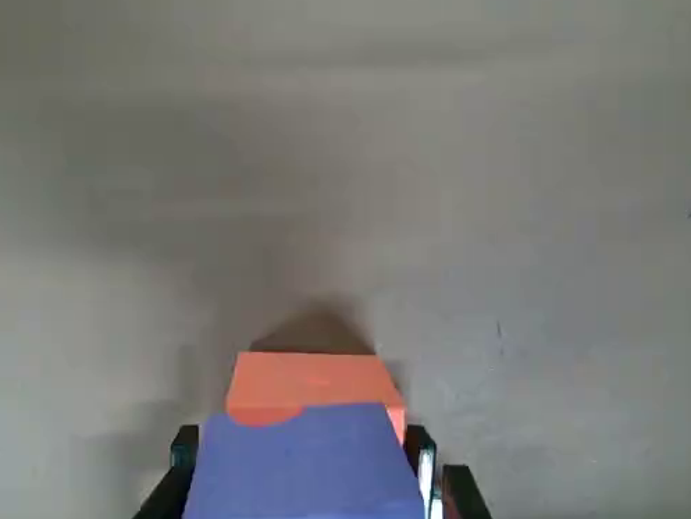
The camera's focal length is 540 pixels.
Distance of pixel (686,34) from the lens (mm)? Number only.
231
At what distance from the camera does pixel (394,235) appear (mm)? Number only.
235
What depth would a depth sensor at the camera report for pixel (266,292) (mm)? Number only.
235
what is distance of pixel (54,32) to the camera
(Unit: mm) Number only.
219
